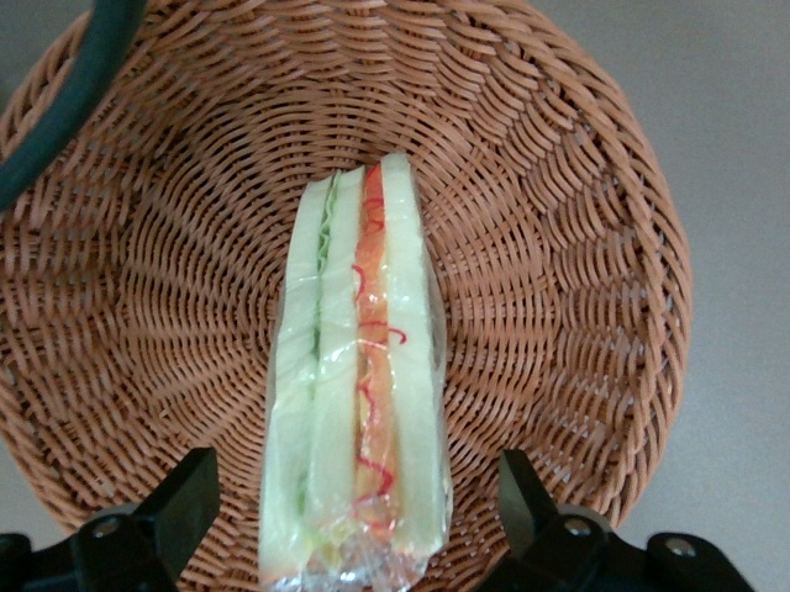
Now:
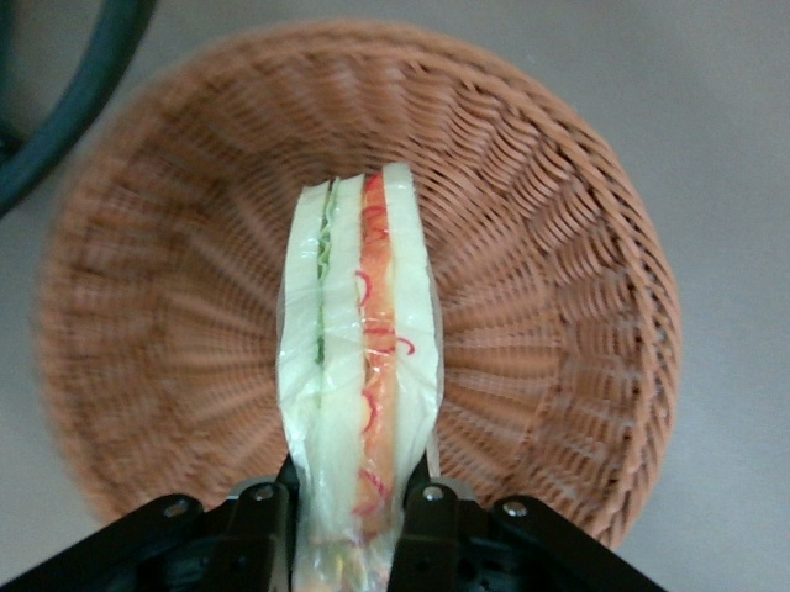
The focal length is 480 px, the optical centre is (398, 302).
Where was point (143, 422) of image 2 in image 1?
[94, 401]
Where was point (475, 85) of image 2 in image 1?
[470, 16]
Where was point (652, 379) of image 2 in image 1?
[658, 352]
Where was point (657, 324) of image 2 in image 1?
[665, 292]
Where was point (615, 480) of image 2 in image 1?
[614, 462]
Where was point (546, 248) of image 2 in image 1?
[542, 209]
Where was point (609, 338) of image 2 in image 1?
[610, 308]
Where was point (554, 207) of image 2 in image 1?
[554, 163]
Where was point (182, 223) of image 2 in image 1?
[136, 179]
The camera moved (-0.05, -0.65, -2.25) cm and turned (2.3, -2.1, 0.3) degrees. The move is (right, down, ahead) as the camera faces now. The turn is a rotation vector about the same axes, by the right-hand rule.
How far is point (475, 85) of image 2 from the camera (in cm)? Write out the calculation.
In image 1: (470, 16)
Lens distortion: small
Without the rotation = (470, 16) rotated by (-2.3, 2.1, -0.3) degrees = (485, 39)
Parallax in y = 39 - 85 = -46 px
Pixels from centre = 39 - 302 = -263 px
Depth = (focal length · move down - pixels from centre · move ahead) / parallax = (480 · (-0.65) - (-263) · (-2.25)) / (-46) = (-312 - 591.75) / (-46) = -903.75 / (-46) = 19.6 cm
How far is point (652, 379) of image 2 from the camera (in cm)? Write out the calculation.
In image 1: (658, 352)
Lens distortion: small
Without the rotation = (658, 352) rotated by (-2.3, 2.1, -0.3) degrees = (683, 371)
Parallax in x = 683 - 652 = 31 px
Pixels from centre = 683 - 398 = 285 px
Depth = (focal length · move right - pixels from centre · move ahead) / parallax = (480 · (-0.05) - 285 · (-2.25)) / 31 = (-24 - (-641.25)) / 31 = 617.25 / 31 = 19.9 cm
